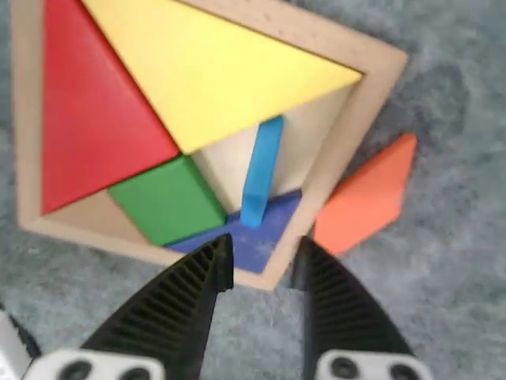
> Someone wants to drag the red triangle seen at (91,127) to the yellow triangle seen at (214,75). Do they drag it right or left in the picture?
right
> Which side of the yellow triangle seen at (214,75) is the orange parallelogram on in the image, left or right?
right
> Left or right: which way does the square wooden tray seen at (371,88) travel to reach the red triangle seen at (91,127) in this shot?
left
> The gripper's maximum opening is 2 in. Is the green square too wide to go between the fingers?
No
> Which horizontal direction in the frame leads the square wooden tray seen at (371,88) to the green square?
left
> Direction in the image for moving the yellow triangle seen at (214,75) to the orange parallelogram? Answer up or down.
down
